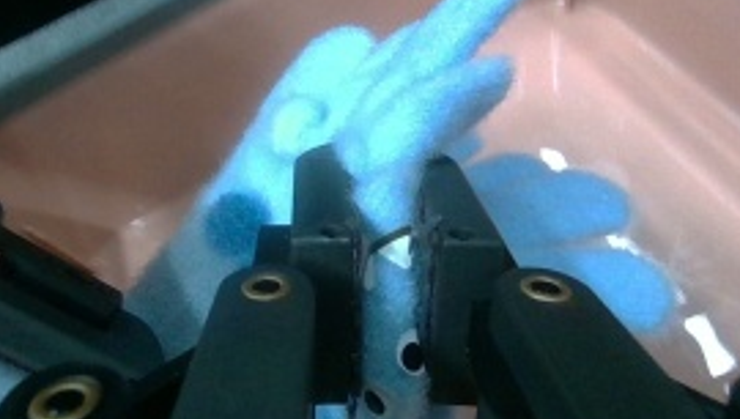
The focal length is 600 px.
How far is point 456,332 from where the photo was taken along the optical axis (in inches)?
3.11

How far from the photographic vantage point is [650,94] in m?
0.224

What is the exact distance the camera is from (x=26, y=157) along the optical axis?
0.650 ft

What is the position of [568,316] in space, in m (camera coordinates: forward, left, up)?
(0.067, -0.021, -0.011)

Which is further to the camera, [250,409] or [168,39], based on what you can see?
[168,39]

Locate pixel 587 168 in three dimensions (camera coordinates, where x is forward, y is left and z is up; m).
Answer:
(0.217, -0.076, 0.015)

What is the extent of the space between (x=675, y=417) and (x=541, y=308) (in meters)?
0.017

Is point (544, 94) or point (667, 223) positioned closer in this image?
point (667, 223)

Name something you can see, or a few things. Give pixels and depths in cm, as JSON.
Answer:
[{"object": "glove", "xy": [390, 99], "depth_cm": 9.6}, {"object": "bin", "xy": [692, 47], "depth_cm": 21.5}]

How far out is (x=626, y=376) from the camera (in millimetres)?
58

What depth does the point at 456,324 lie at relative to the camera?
0.258 feet

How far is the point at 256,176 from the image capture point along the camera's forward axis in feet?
0.348

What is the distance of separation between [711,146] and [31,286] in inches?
8.23

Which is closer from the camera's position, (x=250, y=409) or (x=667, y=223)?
(x=250, y=409)

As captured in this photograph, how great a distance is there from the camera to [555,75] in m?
0.237

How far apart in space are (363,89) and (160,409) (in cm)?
6.2

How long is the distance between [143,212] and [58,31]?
0.082m

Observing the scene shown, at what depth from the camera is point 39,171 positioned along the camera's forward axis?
0.205 m
